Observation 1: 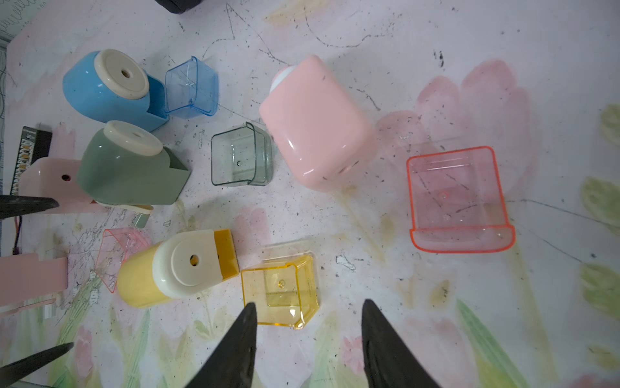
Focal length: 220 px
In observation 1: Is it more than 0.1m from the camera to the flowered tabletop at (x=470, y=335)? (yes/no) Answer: Yes
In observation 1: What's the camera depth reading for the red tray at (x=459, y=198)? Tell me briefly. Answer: About 0.164m.
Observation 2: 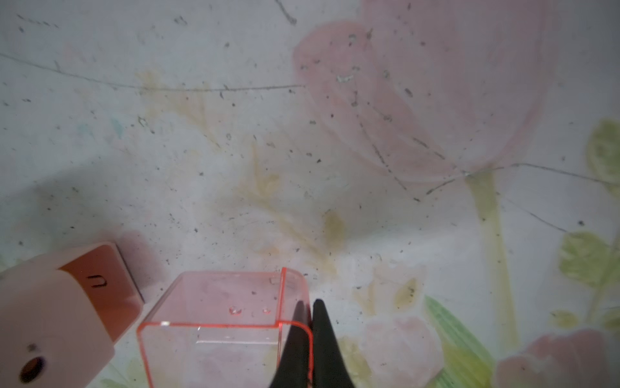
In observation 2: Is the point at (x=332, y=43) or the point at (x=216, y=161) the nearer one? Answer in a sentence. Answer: The point at (x=332, y=43) is the nearer one.
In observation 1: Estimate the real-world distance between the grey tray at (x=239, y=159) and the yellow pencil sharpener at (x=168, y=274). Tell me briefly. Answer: Around 0.127m, point to point.
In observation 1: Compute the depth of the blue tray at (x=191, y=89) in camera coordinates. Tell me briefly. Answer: 0.256m or so.
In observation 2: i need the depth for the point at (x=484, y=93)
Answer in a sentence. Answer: I'd say 0.096m.
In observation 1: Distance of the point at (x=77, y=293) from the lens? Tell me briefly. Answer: 0.348m, roughly.
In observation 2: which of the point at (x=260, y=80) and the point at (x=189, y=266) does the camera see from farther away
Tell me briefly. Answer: The point at (x=189, y=266), by depth.
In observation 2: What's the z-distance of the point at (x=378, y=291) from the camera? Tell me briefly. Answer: Somewhere near 0.130m.
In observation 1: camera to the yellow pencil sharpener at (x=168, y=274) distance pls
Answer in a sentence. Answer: The yellow pencil sharpener at (x=168, y=274) sits about 0.157m away.
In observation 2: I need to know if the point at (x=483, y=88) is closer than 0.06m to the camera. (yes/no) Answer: No
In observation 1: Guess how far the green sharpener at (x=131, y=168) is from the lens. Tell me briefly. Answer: Somewhere near 0.212m.
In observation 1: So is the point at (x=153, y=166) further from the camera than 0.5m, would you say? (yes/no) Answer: No
